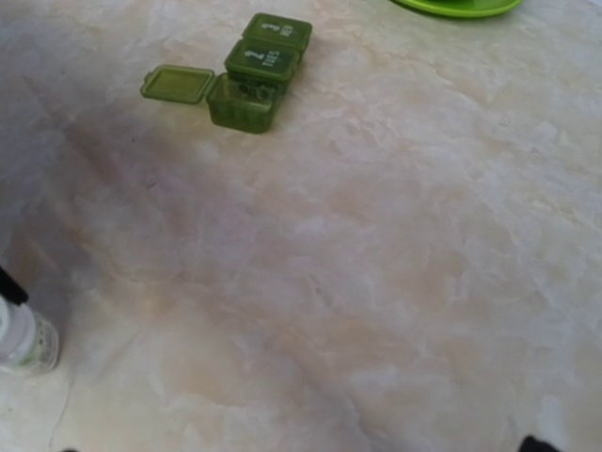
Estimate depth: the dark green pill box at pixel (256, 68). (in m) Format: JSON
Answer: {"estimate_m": 0.273}
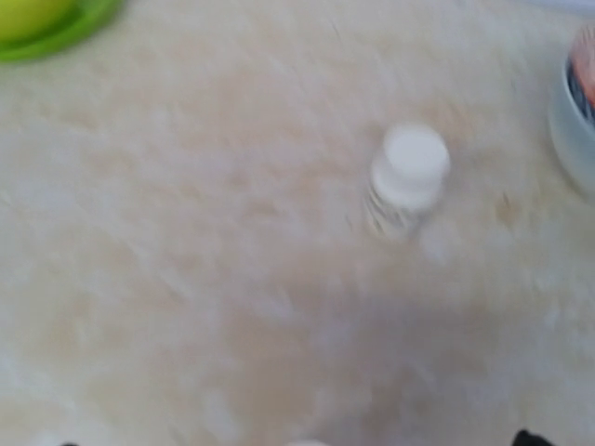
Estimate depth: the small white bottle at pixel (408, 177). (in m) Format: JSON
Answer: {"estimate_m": 0.203}
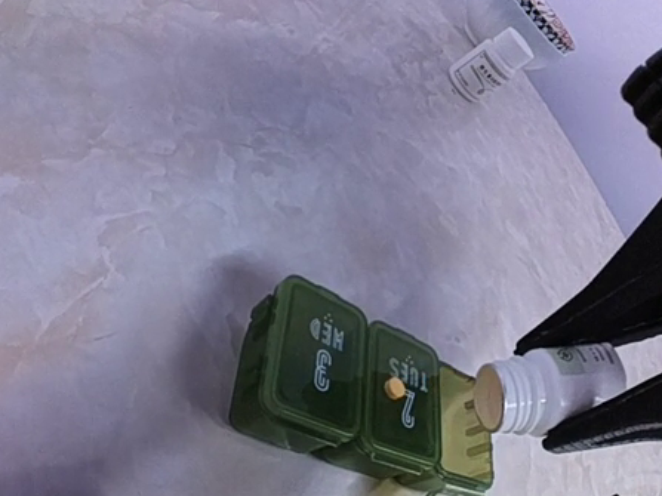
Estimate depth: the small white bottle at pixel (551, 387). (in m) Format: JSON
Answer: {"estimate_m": 0.142}
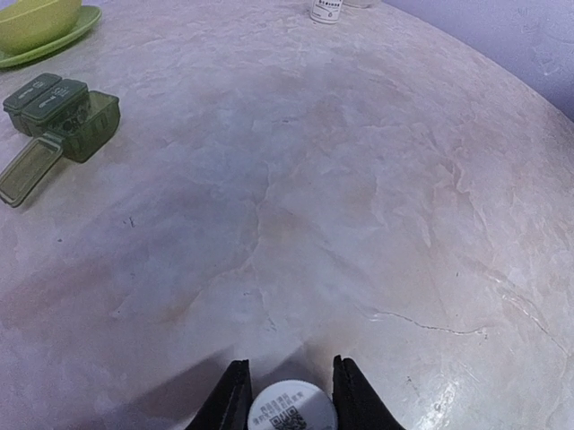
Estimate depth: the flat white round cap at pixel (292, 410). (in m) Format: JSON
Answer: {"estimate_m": 0.081}
